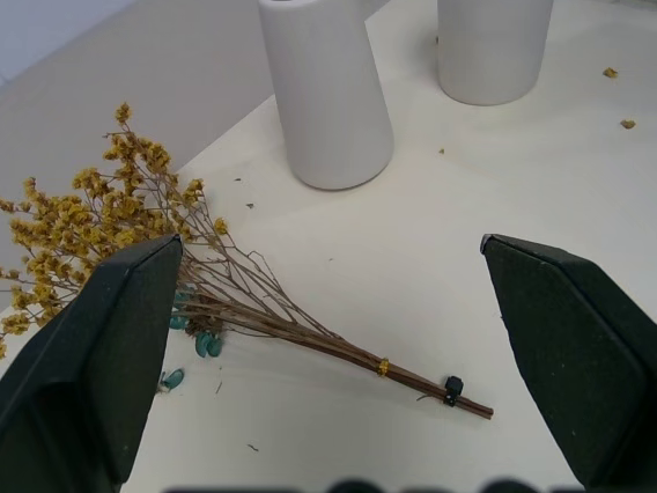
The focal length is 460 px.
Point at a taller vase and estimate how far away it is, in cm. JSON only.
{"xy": [337, 129], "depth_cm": 30.0}
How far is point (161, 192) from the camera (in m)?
0.348
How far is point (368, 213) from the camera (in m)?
0.320
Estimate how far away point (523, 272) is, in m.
0.087
